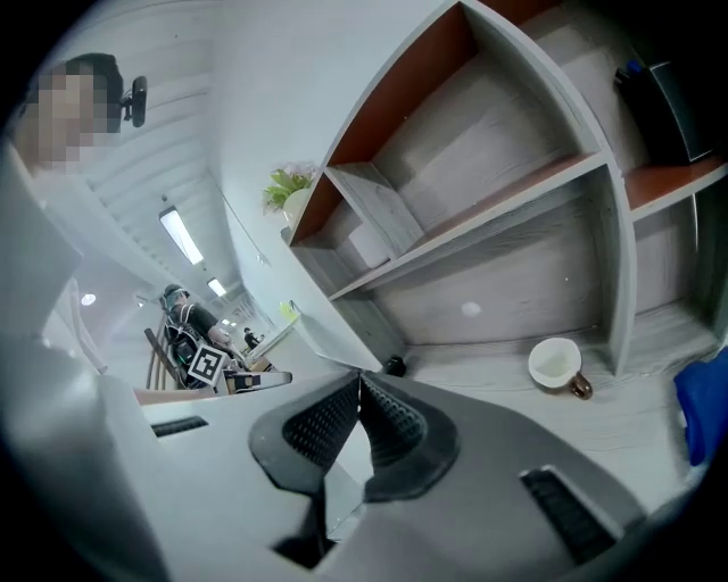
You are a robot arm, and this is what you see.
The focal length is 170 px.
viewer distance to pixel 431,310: 48.3 centimeters
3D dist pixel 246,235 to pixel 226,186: 48.5 centimeters
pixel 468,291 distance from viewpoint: 37.5 centimeters
